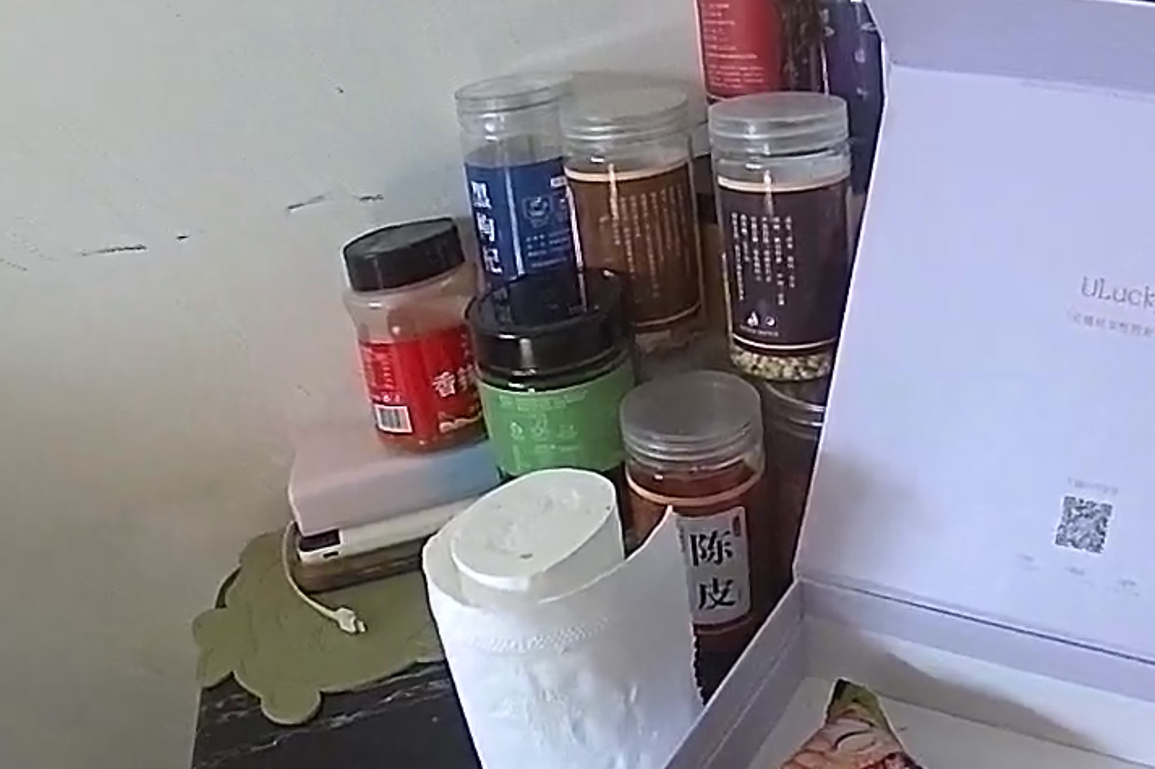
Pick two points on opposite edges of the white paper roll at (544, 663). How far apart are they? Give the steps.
Actual size ≈ 8.5 cm
Endpoints: (454, 682), (692, 634)
Apparent size = √((692 - 454)² + (682 - 634)²) = 243 px
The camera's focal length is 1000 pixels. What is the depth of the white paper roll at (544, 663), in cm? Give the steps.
Distance from the camera = focal length · actual size / apparent size = 1000 · 8.5 / 243 = 35.0 cm
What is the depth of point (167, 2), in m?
0.401
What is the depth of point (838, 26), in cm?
41.9
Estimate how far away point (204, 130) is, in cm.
44.0
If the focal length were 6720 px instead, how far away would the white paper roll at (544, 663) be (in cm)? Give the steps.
Distance from the camera = focal length · actual size / apparent size = 6720 · 8.5 / 243 = 235.1 cm
